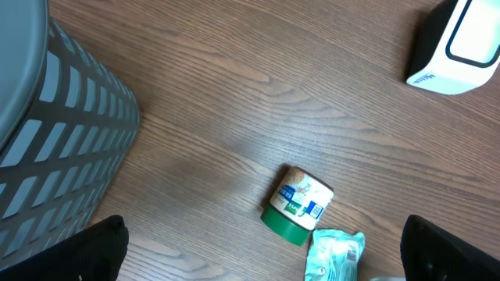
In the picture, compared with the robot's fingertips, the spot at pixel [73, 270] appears lower.
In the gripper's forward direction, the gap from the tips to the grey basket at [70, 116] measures 75 millimeters.
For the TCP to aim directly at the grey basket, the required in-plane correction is 111 millimeters to the left and 18 millimeters up.
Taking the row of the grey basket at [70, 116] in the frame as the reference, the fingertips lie below it.
